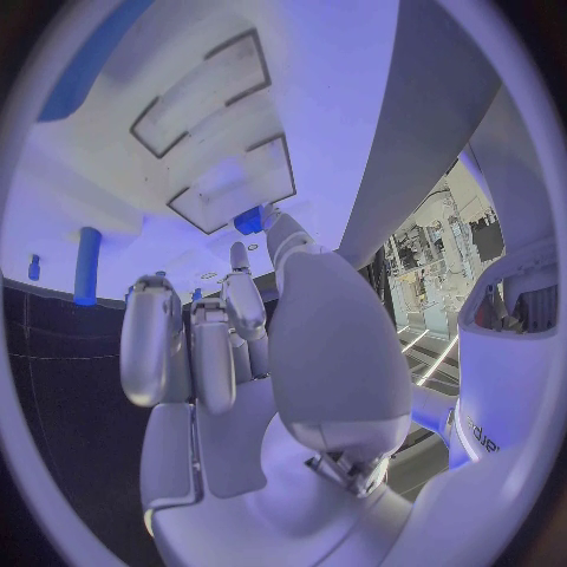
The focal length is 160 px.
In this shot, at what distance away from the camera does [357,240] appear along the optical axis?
27.2 centimetres

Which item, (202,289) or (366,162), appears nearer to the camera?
(366,162)

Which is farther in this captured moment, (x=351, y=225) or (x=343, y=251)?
(x=343, y=251)

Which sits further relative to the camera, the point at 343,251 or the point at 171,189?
the point at 343,251

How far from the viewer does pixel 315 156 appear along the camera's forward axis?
0.094 m

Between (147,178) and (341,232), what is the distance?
0.758ft

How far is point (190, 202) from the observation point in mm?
84

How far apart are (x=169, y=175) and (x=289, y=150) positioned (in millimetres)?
76

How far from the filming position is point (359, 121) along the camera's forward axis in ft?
0.231

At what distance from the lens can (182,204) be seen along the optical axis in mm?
77

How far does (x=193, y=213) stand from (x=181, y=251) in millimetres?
83

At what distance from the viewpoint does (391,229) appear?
265 millimetres

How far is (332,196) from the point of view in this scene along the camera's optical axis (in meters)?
0.139

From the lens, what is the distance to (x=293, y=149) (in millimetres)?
86

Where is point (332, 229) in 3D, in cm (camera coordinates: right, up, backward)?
(7.5, 5.8, -20.5)

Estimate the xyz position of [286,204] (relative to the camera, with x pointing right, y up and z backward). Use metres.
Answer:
(0.008, 0.056, -0.135)

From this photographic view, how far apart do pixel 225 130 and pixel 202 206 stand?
47 millimetres

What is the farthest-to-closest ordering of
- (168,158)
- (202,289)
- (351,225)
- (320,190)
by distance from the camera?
(202,289), (351,225), (320,190), (168,158)

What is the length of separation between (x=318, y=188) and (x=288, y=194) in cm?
4.7

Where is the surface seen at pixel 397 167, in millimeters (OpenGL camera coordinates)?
(113, 88, -110)

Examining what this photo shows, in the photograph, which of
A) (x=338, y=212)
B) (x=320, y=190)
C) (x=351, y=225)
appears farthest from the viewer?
(x=351, y=225)

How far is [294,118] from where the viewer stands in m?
0.067

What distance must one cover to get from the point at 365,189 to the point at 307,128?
96 millimetres
